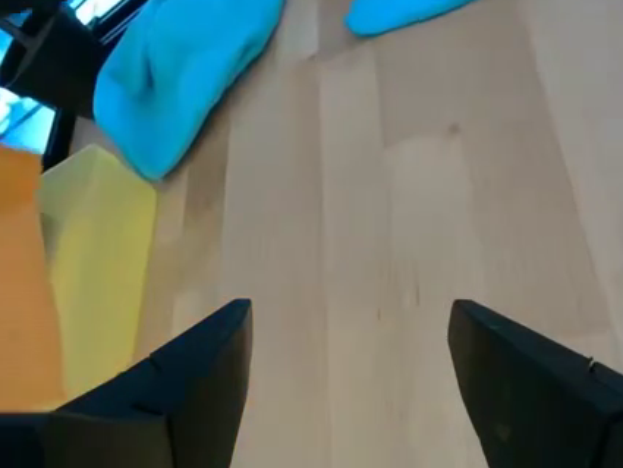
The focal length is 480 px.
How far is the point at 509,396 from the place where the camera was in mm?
80

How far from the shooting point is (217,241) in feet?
1.203

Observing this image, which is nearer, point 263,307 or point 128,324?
point 263,307

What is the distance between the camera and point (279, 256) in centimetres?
32.4

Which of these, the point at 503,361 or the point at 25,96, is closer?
the point at 503,361

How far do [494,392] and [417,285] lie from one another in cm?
17.4

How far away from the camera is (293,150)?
0.354m

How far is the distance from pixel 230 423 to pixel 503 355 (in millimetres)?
53

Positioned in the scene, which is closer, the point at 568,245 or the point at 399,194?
the point at 568,245

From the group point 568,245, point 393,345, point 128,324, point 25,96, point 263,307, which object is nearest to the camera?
point 568,245

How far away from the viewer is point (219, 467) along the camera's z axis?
86mm

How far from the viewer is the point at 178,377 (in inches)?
2.73

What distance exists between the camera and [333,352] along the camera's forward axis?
0.889 ft

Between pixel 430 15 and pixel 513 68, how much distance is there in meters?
0.080

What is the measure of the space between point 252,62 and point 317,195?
17.3 centimetres

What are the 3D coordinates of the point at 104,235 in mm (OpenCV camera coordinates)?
(-168, 1, 383)

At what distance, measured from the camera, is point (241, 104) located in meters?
0.414

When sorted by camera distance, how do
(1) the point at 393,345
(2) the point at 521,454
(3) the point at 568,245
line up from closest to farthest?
(2) the point at 521,454 → (3) the point at 568,245 → (1) the point at 393,345

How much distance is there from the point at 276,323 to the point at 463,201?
137mm

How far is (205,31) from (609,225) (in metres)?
0.368

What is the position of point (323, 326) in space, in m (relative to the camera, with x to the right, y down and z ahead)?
(0.007, 0.055, 0.282)

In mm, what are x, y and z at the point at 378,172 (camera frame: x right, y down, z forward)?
(42, -38, 300)

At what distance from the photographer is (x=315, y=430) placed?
259 mm
